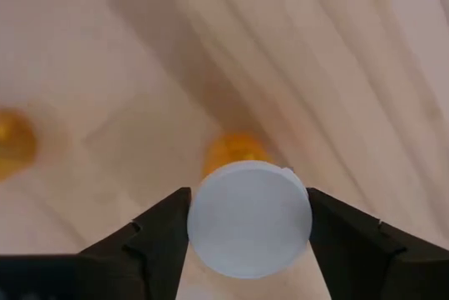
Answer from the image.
> Estimate the white cap seen at (x=249, y=215)'s real width, not how big it looks in the image.
A) 43 millimetres B) 65 millimetres C) 28 millimetres
A
> Looking at this photo, what's the depth of the white cap seen at (x=249, y=215)?
A) 339 millimetres B) 93 millimetres C) 178 millimetres
B
